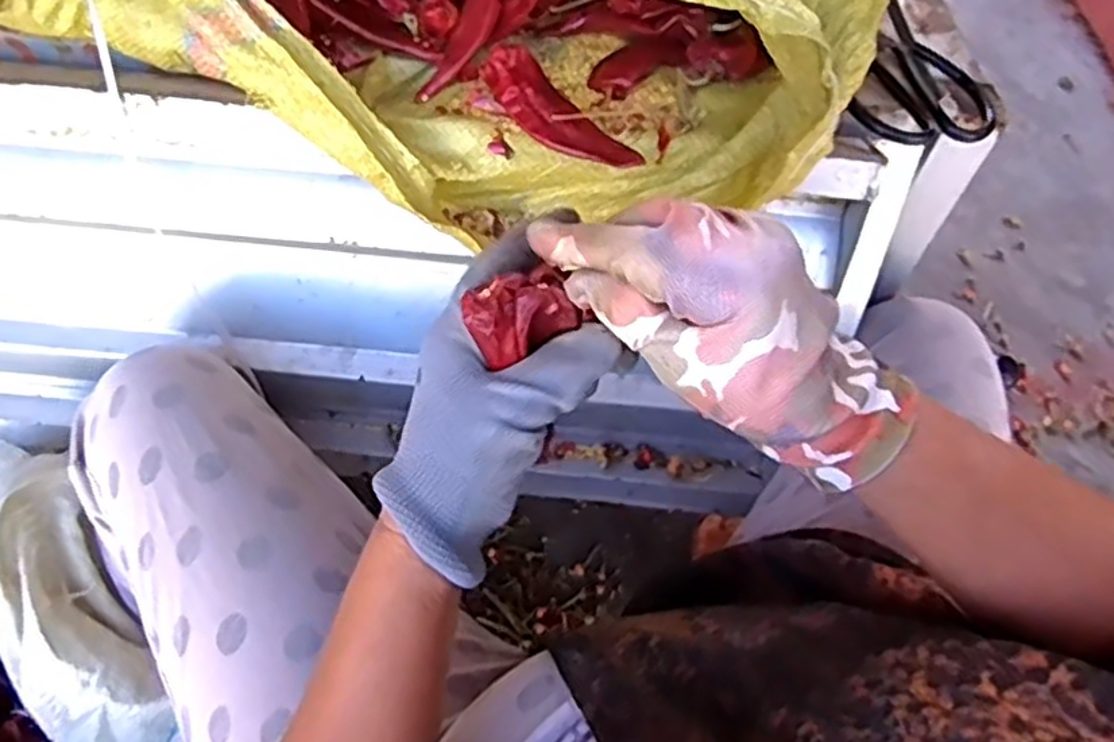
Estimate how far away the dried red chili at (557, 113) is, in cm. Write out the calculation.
Endpoints: (495, 46), (625, 168)
Actual size ≈ 11.0 cm
Size in pixels = √((625 - 495)² + (168 - 46)²) = 178 px
Focal length ≈ 830 px
Distance = focal length × actual size / size in pixels = 830 × 11.0 / 178 = 51.3 cm
